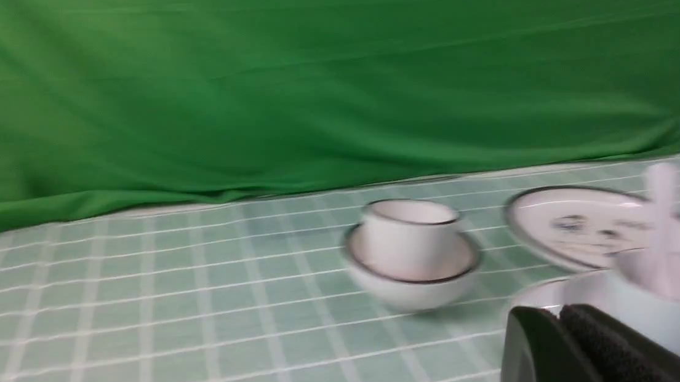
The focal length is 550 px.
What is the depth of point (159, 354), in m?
0.417
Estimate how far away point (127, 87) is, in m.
0.576
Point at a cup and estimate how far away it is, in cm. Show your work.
Location: (409, 224)
Edges: (364, 240), (457, 240)
Apparent size = 457 − 364 = 93 px
Physical size ≈ 7.4 cm
Depth = focal length × physical size / apparent size = 550 × 7.4 / 93 = 43.8 cm
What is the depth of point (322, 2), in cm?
60.2
